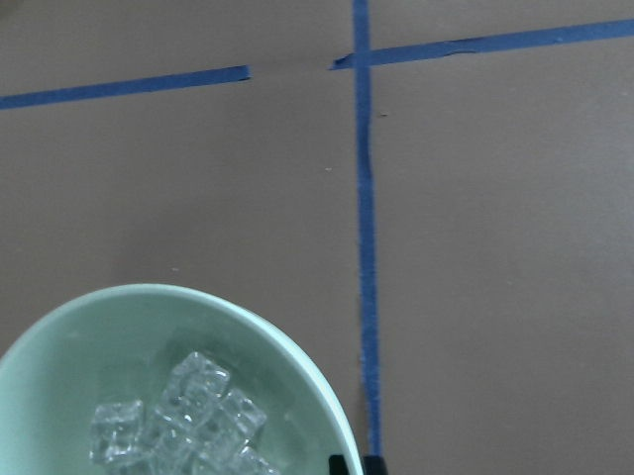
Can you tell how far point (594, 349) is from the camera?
23.8 centimeters

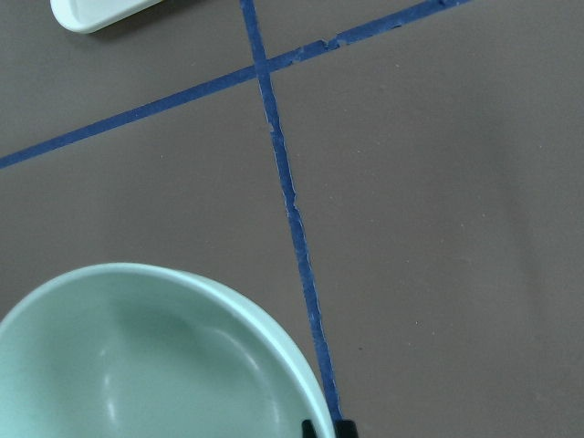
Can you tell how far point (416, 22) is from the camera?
28.0 centimeters

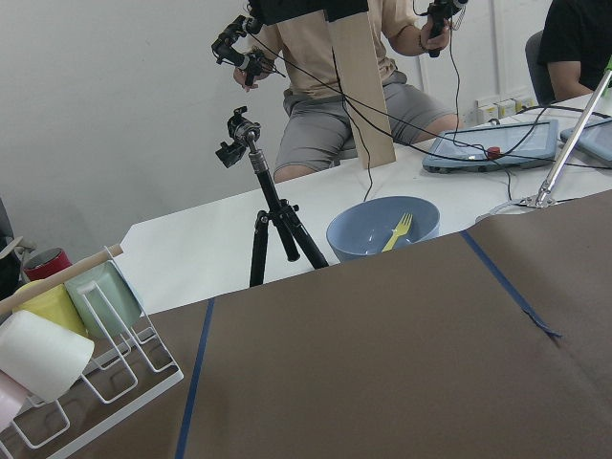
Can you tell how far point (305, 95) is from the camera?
156.5 centimeters

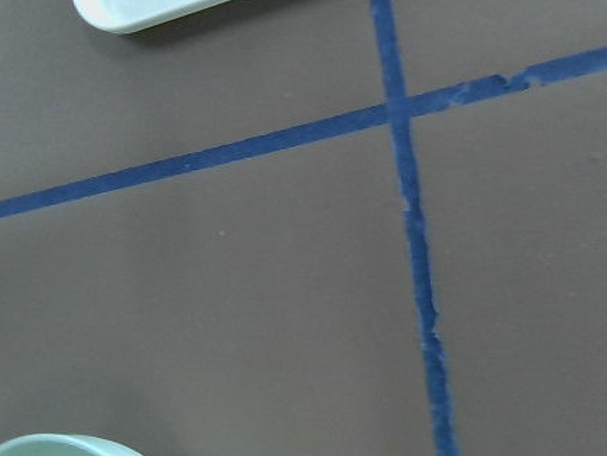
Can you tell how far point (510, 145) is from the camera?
28.5 centimeters

